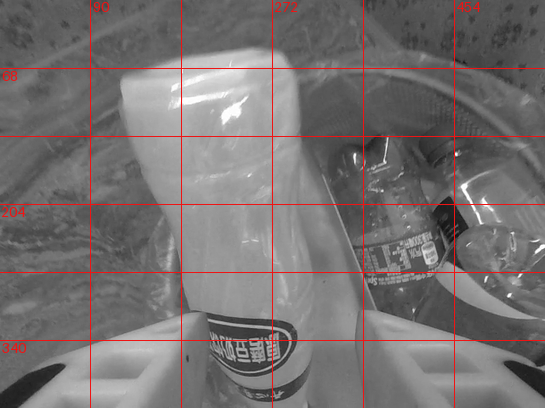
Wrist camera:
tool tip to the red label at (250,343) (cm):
4.0
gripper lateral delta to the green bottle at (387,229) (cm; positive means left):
-7.2
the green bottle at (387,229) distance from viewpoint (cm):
22.5
